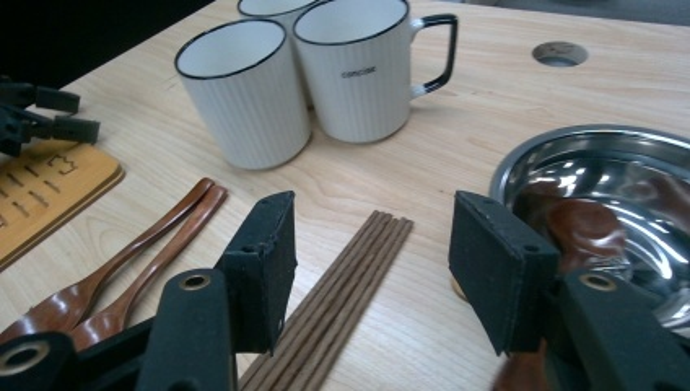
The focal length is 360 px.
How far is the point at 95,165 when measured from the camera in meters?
0.341

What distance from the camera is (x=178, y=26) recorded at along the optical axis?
562 mm

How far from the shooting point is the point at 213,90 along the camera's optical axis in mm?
242

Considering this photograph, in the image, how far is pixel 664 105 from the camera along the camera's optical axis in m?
0.283

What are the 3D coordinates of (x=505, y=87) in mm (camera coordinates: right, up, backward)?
(151, 101, -330)

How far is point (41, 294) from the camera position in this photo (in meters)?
0.261

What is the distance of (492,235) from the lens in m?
0.083

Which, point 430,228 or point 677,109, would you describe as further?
point 677,109

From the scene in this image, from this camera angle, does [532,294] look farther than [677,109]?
No

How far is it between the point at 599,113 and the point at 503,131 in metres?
0.079

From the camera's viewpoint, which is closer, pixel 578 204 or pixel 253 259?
pixel 253 259

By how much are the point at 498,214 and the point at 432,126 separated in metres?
0.234

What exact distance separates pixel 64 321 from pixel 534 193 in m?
0.311

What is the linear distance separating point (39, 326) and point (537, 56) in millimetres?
469

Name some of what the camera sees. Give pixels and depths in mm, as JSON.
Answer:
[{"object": "steel bowl", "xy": [617, 175], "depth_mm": 214}]

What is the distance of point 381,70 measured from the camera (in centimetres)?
25.5

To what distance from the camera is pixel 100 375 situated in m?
0.061

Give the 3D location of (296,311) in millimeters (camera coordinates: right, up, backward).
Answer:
(-29, -71, -216)
